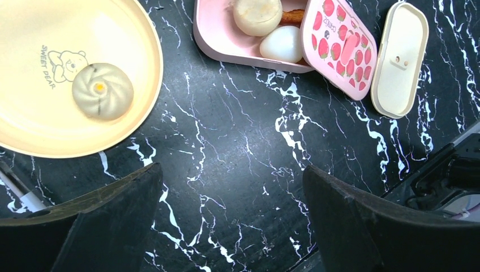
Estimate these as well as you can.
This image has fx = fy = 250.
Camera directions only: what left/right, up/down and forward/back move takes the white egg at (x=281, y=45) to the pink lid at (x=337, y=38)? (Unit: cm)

right 7.8, up 2.0, forward 2.6

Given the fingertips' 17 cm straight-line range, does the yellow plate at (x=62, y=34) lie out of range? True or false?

True.

